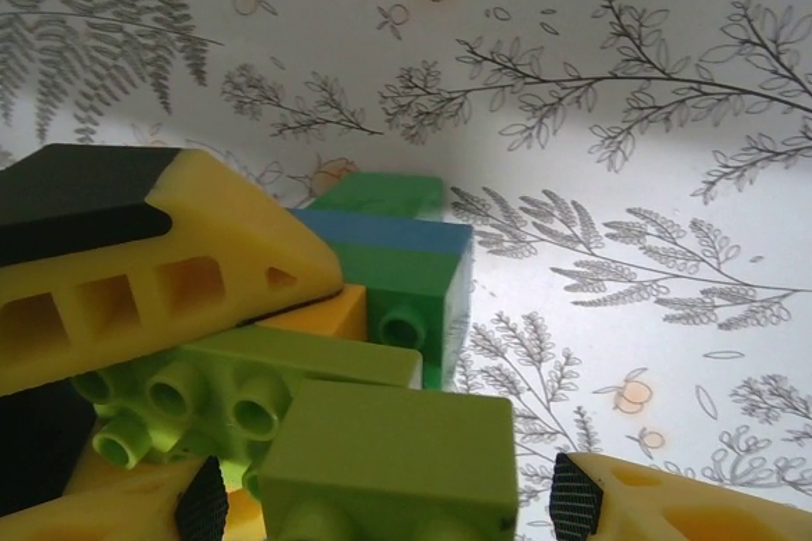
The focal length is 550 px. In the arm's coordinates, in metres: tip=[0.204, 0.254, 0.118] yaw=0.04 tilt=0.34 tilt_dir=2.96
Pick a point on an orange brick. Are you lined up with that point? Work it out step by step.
Orange brick: pixel (326, 316)
Going straight down, the gripper lands at: (389, 480)
Error right in the picture ~ -0.015 m
Error up in the picture ~ 0.025 m
Picture right, in the arm's axes = (cos(yaw), sin(yaw)) = (cos(0.04), sin(0.04)) = (0.999, 0.040)
Picture up, in the arm's axes = (-sin(yaw), cos(yaw)) = (-0.040, 0.999)
Move = error right * picture right + error up * picture up = -0.015 * (0.999, 0.040) + 0.025 * (-0.040, 0.999) = (-0.016, 0.024) m
Target = tip + move = (0.204, 0.254) + (-0.016, 0.024) = (0.188, 0.278) m
Distance to move = sqrt((-0.016)**2 + 0.024**2) = 0.029 m
Lined up (within 0.02 m)? 0.029 >= 0.02, so no
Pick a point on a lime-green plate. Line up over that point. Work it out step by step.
Lime-green plate: pixel (212, 385)
Going straight down, the gripper lands at: (389, 480)
Error right in the picture ~ -0.029 m
Error up in the picture ~ 0.016 m
Picture right, in the arm's axes = (cos(yaw), sin(yaw)) = (cos(0.04), sin(0.04)) = (0.999, 0.040)
Picture up, in the arm's axes = (-sin(yaw), cos(yaw)) = (-0.040, 0.999)
Move = error right * picture right + error up * picture up = -0.029 * (0.999, 0.040) + 0.016 * (-0.040, 0.999) = (-0.030, 0.015) m
Target = tip + move = (0.204, 0.254) + (-0.030, 0.015) = (0.174, 0.269) m
Distance to move = sqrt((-0.030)**2 + 0.015**2) = 0.034 m
Already lined up (within 0.02 m)? 0.034 >= 0.02, so no
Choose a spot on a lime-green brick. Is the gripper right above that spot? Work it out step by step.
Lime-green brick: pixel (392, 476)
Going straight down, the gripper lands at: (389, 480)
Error right in the picture ~ 0.008 m
Error up in the picture ~ 0.022 m
Picture right, in the arm's axes = (cos(yaw), sin(yaw)) = (cos(0.04), sin(0.04)) = (0.999, 0.040)
Picture up, in the arm's axes = (-sin(yaw), cos(yaw)) = (-0.040, 0.999)
Move = error right * picture right + error up * picture up = 0.008 * (0.999, 0.040) + 0.022 * (-0.040, 0.999) = (0.007, 0.022) m
Target = tip + move = (0.204, 0.254) + (0.007, 0.022) = (0.211, 0.276) m
Distance to move = sqrt(0.007**2 + 0.022**2) = 0.023 m
Lined up (within 0.02 m)? 0.023 >= 0.02, so no
